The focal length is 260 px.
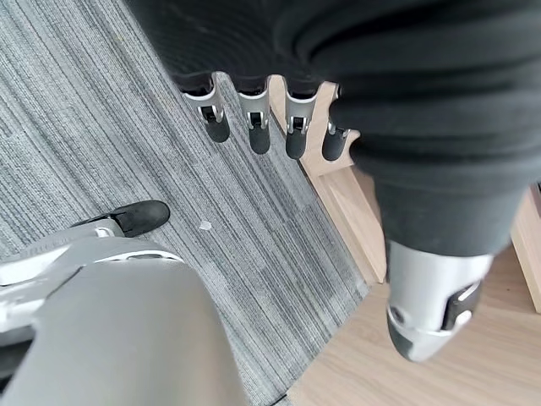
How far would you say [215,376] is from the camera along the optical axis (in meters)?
0.10

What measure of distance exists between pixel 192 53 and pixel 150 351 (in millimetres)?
101

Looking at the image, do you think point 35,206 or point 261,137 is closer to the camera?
point 261,137

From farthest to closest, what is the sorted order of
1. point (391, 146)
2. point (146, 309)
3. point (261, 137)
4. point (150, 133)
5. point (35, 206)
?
point (150, 133) > point (35, 206) > point (261, 137) > point (146, 309) > point (391, 146)

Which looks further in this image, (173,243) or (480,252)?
(173,243)

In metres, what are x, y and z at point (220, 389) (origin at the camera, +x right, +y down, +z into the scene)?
(-0.021, 0.065, 0.100)

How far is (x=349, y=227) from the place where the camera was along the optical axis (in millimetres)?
757

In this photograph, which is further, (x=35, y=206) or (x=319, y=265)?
(x=319, y=265)

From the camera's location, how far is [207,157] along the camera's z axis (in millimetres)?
636

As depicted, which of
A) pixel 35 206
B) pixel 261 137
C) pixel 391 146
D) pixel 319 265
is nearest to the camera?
pixel 391 146

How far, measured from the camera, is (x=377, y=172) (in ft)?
0.21

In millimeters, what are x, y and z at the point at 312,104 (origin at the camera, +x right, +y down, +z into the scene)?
(20, -61, 144)

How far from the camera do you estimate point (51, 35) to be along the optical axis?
0.50 meters

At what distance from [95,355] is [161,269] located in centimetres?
6.3

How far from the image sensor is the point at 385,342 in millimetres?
648

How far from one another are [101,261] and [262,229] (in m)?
0.55

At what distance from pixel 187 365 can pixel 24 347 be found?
0.08 metres

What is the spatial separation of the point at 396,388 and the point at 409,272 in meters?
0.63

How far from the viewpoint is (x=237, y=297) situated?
0.66 metres

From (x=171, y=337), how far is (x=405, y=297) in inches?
3.53

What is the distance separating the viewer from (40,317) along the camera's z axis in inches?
4.28

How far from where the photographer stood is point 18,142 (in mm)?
474

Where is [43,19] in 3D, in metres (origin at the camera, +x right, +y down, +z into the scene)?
(-0.439, -0.373, 0.492)
